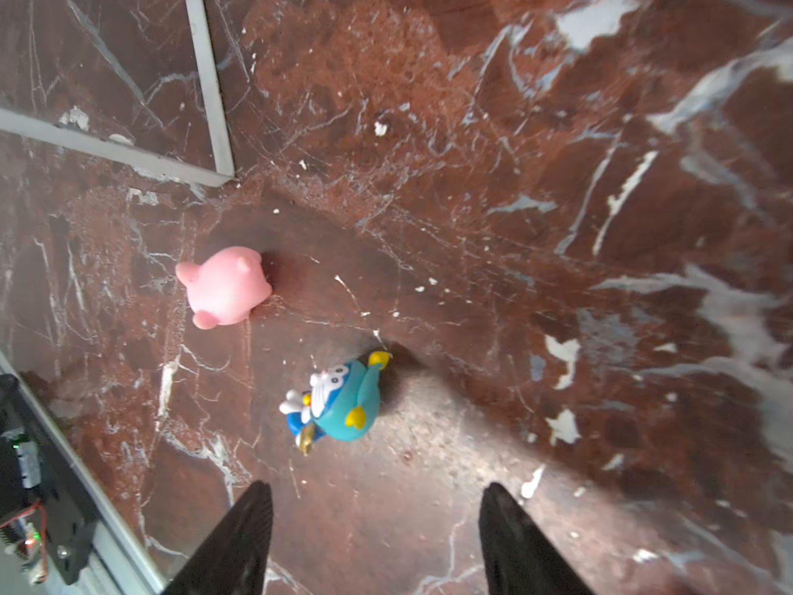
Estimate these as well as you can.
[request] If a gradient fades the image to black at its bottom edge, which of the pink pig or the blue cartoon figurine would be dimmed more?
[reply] The blue cartoon figurine.
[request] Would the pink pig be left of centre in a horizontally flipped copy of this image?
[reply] No.
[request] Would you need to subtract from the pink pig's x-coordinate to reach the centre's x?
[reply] No.
